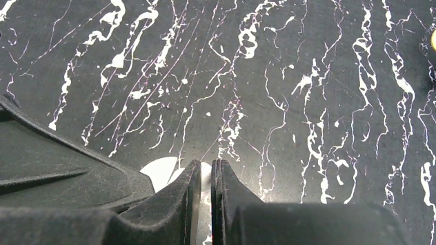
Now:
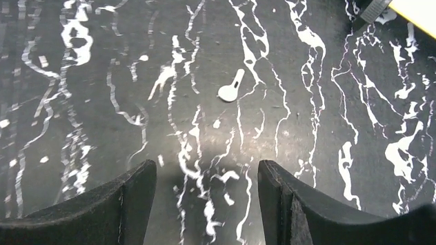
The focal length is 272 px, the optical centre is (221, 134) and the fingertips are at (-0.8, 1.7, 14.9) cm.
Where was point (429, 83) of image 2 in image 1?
out of view
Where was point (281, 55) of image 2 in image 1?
[384, 91]
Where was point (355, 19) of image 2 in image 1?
out of view
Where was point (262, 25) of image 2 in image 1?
[373, 68]
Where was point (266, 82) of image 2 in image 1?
[373, 105]
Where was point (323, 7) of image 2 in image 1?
[414, 68]
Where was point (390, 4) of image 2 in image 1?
out of view
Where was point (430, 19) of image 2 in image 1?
out of view
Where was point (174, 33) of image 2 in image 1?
[314, 57]
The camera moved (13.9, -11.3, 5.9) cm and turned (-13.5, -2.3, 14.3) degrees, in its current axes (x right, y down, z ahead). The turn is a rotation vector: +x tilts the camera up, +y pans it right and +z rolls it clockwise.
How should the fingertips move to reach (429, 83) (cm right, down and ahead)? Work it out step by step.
Same point in image 1: out of view, so can't triangulate
Depth ≈ 25.9 cm
Right of the camera ≈ 20.1 cm
Down from the camera ≈ -4.9 cm
Offset = (right, down, depth) - fingertips = (20.1, -4.9, 25.9) - (-0.8, 1.7, 14.9) = (20.9, -6.6, 11.0) cm
Is that point where the fingertips would close? no
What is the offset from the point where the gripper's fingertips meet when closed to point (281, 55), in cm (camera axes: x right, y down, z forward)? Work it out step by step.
Same point in image 1: (384, 91)
Lens distortion: small
Without the rotation = (384, 91) rotated by (13.5, 2.3, -14.3) degrees = (389, -27)
Disparity in x = 389 - 281 = 108 px
Pixels from centre = 389 - 221 = 168 px
Depth = (focal length × move right - pixels from centre × move ahead) / disparity = (272 × 13.9 - 168 × 5.9) / 108 = (3780.8 - 991.2) / 108 = 2789.6 / 108 = 25.8 cm
Right of the camera = (x - centre x) × depth / focal length = (281 - 221) × 25.8 / 272 = 5.7 cm
Down from the camera = (y - centre y) × depth / focal length = (55 - 134) × 25.8 / 272 = -7.5 cm
Offset = (right, down, depth) - fingertips = (5.7, -7.5, 25.8) - (-0.8, 1.7, 14.9) = (6.5, -9.2, 10.9) cm
Is that point where the fingertips would close? no
